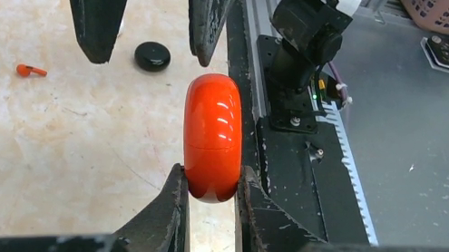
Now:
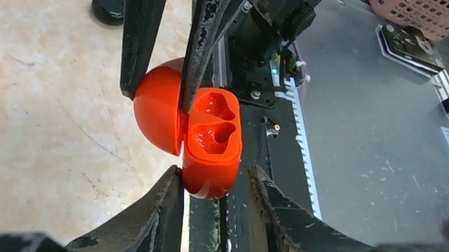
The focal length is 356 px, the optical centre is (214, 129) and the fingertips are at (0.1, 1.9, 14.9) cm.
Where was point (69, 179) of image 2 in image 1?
[121, 215]
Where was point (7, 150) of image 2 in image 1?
[66, 192]
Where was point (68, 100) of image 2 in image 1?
[117, 143]
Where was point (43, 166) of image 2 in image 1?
[98, 204]
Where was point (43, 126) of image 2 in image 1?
[96, 168]
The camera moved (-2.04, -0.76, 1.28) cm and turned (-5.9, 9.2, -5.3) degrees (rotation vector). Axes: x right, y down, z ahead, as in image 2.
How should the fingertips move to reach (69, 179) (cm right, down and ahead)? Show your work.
Same point in image 1: (121, 215)
Lens distortion: small
With the camera's turn undone = (121, 215) rotated by (5.9, -9.2, 5.3) degrees = (53, 169)
Disparity in x = 53 - 69 = -16 px
Pixels from centre = 53 - 214 = -161 px
Depth = (focal length × move right - pixels from centre × move ahead) / disparity = (356 × (-2.04) - (-161) × 1.28) / (-16) = (-726.24 - (-206.08)) / (-16) = -520.16 / (-16) = 32.5 cm
Right of the camera = (x - centre x) × depth / focal length = (69 - 214) × 32.5 / 356 = -13.2 cm
Down from the camera = (y - centre y) × depth / focal length = (179 - 129) × 32.5 / 356 = 4.6 cm
From the fingertips = (right, down, depth) - fingertips = (-13.2, 4.6, 32.5) - (0.1, 1.9, 14.9) = (-13.3, 2.7, 17.6) cm
Would the fingertips close on that exact spot? no
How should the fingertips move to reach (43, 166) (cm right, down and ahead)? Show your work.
Same point in image 1: (98, 204)
Lens distortion: small
With the camera's turn undone = (98, 204) rotated by (5.9, -9.2, 5.3) degrees = (28, 156)
Disparity in x = 28 - 43 = -15 px
Pixels from centre = 28 - 214 = -186 px
Depth = (focal length × move right - pixels from centre × move ahead) / disparity = (356 × (-2.04) - (-186) × 1.28) / (-15) = (-726.24 - (-238.08)) / (-15) = -488.16 / (-15) = 32.5 cm
Right of the camera = (x - centre x) × depth / focal length = (43 - 214) × 32.5 / 356 = -15.6 cm
Down from the camera = (y - centre y) × depth / focal length = (166 - 129) × 32.5 / 356 = 3.4 cm
From the fingertips = (right, down, depth) - fingertips = (-15.6, 3.4, 32.5) - (0.1, 1.9, 14.9) = (-15.7, 1.5, 17.6) cm
Would the fingertips close on that exact spot? no
